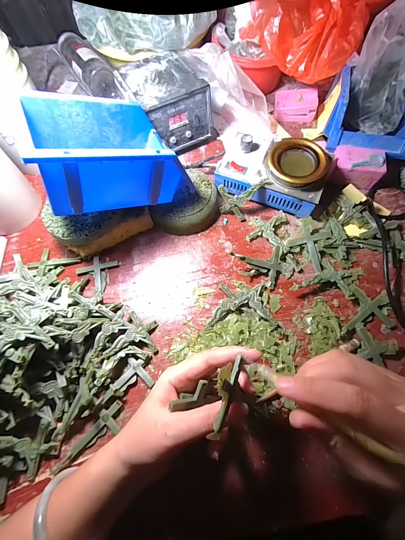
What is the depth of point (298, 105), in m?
0.41
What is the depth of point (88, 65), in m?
0.44
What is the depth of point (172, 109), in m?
0.35
